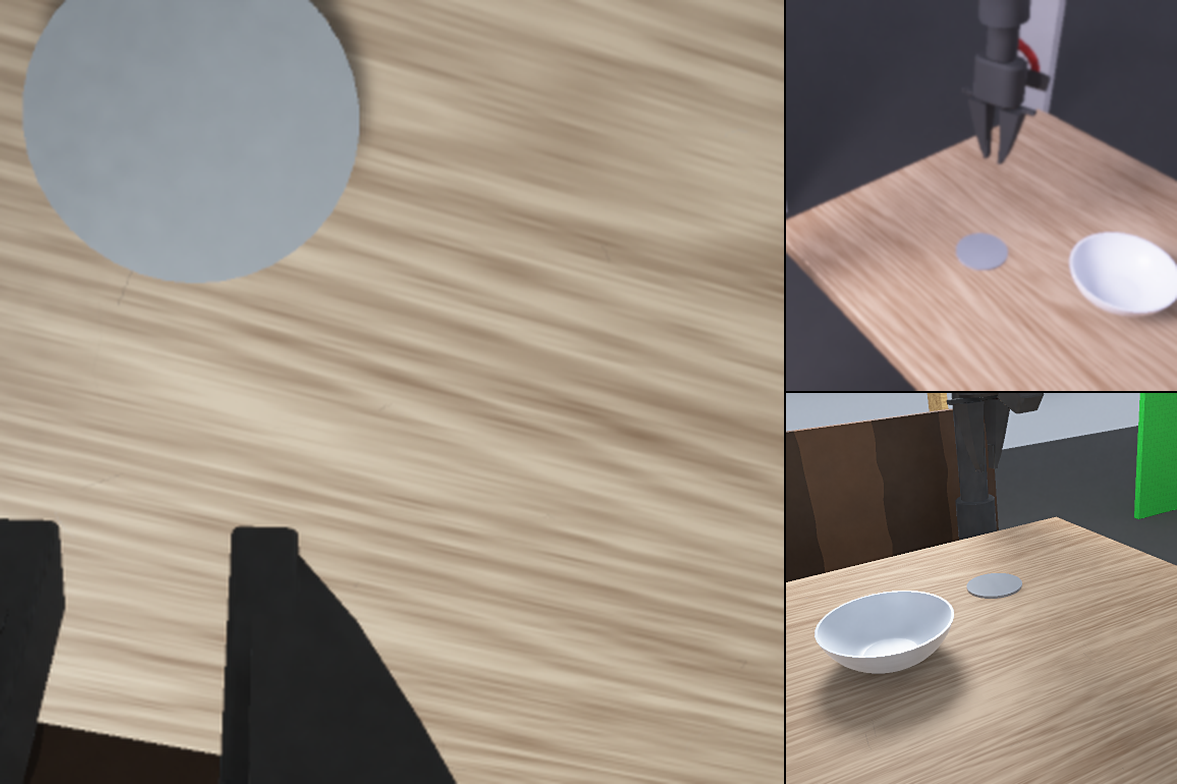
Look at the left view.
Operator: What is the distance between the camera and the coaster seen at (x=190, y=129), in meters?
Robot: 0.264 meters
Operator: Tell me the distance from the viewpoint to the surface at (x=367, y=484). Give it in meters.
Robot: 0.331 meters
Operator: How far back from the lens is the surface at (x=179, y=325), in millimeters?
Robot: 295 millimeters
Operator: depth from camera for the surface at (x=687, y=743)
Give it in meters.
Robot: 0.409 meters
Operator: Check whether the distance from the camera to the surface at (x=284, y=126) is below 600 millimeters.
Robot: yes
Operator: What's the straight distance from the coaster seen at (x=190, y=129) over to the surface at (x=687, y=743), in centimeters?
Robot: 29.4 centimeters
